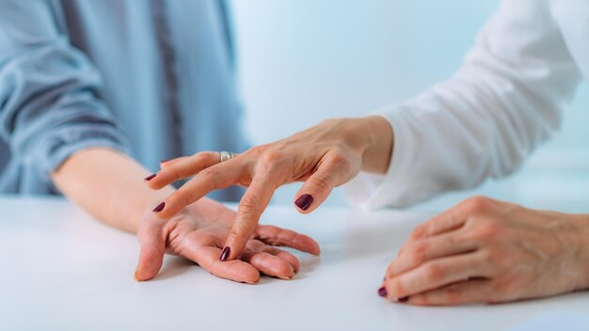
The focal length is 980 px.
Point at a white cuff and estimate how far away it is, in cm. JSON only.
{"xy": [395, 172], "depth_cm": 79.5}
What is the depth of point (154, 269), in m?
0.624
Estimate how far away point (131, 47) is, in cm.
108.9
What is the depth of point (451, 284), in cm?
56.5
